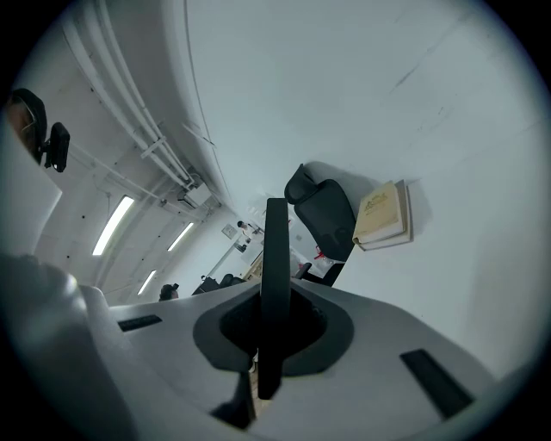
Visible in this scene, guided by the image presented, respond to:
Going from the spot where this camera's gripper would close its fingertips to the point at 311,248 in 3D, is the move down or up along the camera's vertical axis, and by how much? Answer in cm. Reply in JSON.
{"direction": "down", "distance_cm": 29.5}

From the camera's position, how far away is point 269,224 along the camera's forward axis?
9.8cm

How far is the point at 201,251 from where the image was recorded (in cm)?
529.3

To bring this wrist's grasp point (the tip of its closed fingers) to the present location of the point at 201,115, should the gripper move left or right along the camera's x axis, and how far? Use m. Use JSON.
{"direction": "left", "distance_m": 0.697}

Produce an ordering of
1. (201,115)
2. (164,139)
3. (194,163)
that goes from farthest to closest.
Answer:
(194,163) → (164,139) → (201,115)

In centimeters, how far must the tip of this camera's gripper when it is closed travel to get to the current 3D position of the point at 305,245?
134.5

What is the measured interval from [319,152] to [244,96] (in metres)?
0.520

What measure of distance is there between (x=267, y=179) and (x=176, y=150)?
273.3 centimetres

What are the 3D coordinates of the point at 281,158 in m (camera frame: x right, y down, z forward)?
(0.035, -0.395, 0.832)

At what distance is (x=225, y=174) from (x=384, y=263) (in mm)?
2189

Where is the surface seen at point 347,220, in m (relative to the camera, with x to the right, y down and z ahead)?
(0.365, 0.016, 0.619)

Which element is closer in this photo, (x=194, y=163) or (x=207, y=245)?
(x=194, y=163)

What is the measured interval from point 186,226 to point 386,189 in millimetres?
5196

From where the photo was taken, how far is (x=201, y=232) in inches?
215.48

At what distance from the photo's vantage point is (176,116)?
53.33 inches

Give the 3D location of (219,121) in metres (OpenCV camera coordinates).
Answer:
(-0.473, -0.799, 0.893)

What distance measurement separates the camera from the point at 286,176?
3.159 feet

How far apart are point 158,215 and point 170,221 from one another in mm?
712

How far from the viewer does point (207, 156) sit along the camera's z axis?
1896 mm

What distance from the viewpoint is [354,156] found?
1.594ft

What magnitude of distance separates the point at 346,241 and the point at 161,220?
4904 millimetres

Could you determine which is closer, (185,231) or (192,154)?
(192,154)

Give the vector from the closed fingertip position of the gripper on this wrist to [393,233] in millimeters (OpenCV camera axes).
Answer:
(338, -5, 184)

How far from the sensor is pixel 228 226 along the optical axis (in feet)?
19.543

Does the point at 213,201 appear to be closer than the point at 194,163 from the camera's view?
No

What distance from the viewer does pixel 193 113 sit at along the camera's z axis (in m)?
1.059

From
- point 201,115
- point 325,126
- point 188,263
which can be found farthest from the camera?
point 188,263
